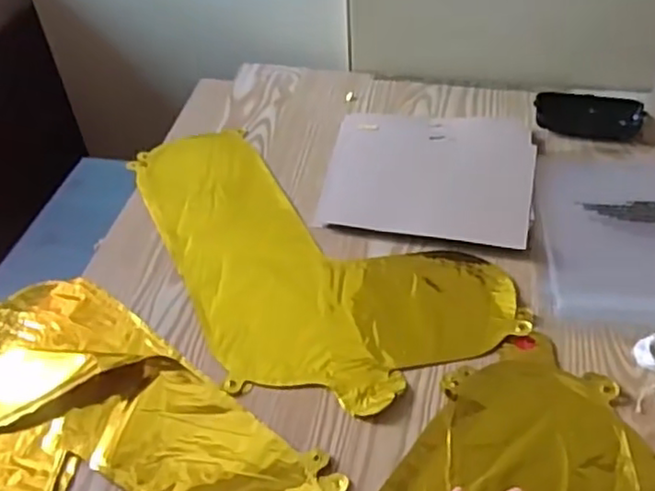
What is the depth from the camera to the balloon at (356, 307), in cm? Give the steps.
Opposite edges: (132, 162), (496, 348)
Physical size parallel to the image plane ≈ 38.8 cm
Size in pixels = √((496 − 132)² + (348 − 162)²) = 409 px
Focal length ≈ 690 px
Depth = focal length × physical size / size in pixels = 690 × 38.8 / 409 = 65.5 cm
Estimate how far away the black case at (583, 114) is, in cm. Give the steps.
Opposite edges: (535, 111), (643, 123)
Physical size parallel to the image plane ≈ 11.7 cm
Size in pixels = √((643 − 535)² + (123 − 111)²) = 109 px
Depth = focal length × physical size / size in pixels = 690 × 11.7 / 109 = 74.1 cm
